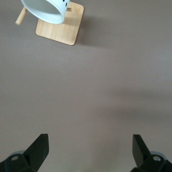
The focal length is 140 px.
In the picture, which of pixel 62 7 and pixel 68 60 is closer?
pixel 62 7

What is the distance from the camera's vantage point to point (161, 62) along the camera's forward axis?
22.62 inches

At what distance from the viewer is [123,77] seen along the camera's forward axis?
595 mm

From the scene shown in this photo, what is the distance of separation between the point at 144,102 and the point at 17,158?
1.899ft

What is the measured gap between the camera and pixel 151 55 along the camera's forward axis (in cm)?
57.5

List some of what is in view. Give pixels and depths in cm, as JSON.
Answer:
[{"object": "rack", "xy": [59, 29], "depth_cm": 58.4}, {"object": "cup", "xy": [47, 8], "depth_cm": 36.0}]

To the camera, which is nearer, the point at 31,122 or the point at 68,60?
the point at 68,60

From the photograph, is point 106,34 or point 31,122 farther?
point 31,122

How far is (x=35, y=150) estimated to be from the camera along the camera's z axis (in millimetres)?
125

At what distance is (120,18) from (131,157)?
0.611 m

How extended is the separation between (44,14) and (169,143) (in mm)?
703

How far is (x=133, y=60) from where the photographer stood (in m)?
0.584

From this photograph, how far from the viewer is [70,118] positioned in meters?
0.635

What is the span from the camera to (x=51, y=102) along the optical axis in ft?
2.076

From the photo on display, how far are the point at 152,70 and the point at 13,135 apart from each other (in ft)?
2.210

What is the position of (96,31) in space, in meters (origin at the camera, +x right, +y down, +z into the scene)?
(0.042, -0.222, 0.583)

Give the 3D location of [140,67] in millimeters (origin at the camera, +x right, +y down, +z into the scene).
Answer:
(231, -80, 584)

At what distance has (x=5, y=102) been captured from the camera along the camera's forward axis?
2.129 ft
